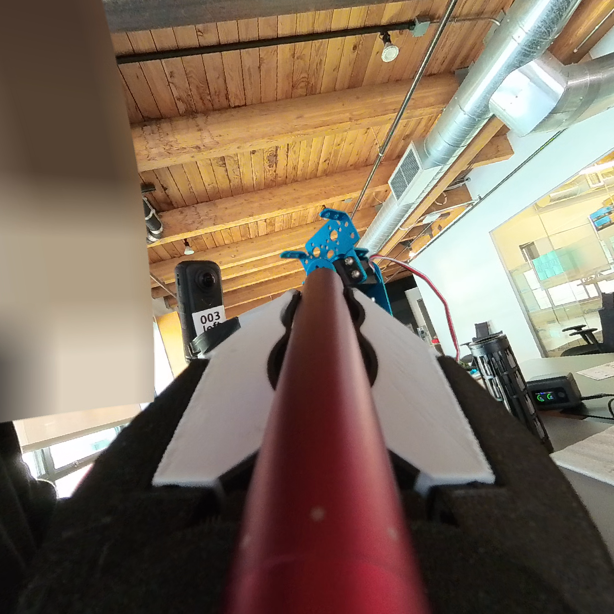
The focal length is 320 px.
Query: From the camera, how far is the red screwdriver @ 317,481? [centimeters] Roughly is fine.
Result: 5
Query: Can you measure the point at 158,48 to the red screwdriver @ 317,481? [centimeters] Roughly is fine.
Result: 280
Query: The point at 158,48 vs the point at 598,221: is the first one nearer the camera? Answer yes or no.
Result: Yes
